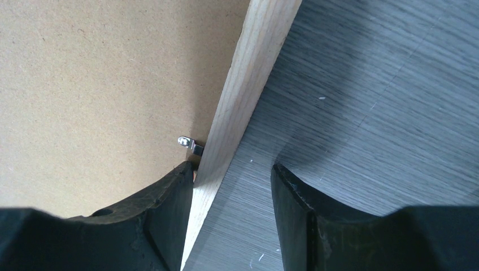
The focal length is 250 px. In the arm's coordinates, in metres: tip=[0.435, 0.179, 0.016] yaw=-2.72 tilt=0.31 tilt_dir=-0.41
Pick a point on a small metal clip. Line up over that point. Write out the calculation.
Small metal clip: at (187, 142)
Going straight down, the gripper lands at: (231, 168)
Error right in the picture: about -0.025 m
Error up in the picture: about 0.019 m
Picture right, in the arm's axes = (cos(yaw), sin(yaw)) = (cos(-2.72), sin(-2.72)) = (-0.912, -0.409)
Picture up, in the arm's axes = (-sin(yaw), cos(yaw)) = (0.409, -0.912)
Move = error right * picture right + error up * picture up = -0.025 * (-0.912, -0.409) + 0.019 * (0.409, -0.912) = (0.031, -0.007) m
Goal = tip + move = (0.435, 0.179) + (0.031, -0.007) = (0.466, 0.172) m
Distance to move = sqrt(0.031^2 + (-0.007)^2) = 0.032 m
Lined up before moving (within 0.02 m)? 0.032 >= 0.02, so no
